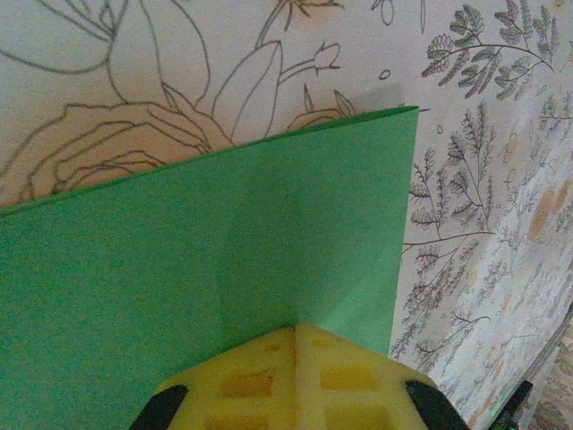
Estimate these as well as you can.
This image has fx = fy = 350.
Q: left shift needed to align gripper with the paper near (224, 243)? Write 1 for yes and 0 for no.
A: 1
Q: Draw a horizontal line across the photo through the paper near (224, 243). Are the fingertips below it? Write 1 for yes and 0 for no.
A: 1
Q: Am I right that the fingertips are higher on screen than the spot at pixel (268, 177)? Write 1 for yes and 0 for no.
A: 0
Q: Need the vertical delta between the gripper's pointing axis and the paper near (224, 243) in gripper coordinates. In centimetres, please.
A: up by 3.7
